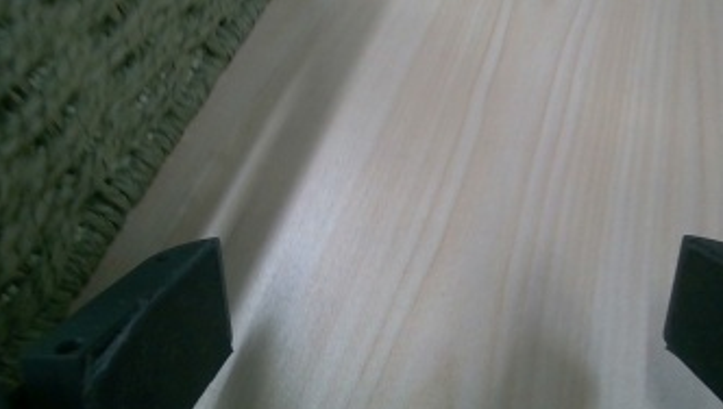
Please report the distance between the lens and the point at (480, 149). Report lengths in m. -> 0.139 m.
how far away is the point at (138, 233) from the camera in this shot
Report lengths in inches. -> 4.9 in.
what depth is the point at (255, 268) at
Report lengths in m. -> 0.120 m.
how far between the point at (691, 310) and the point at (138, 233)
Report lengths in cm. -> 12.5 cm.
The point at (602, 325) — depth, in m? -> 0.112 m.
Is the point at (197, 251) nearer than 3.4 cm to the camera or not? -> Nope.
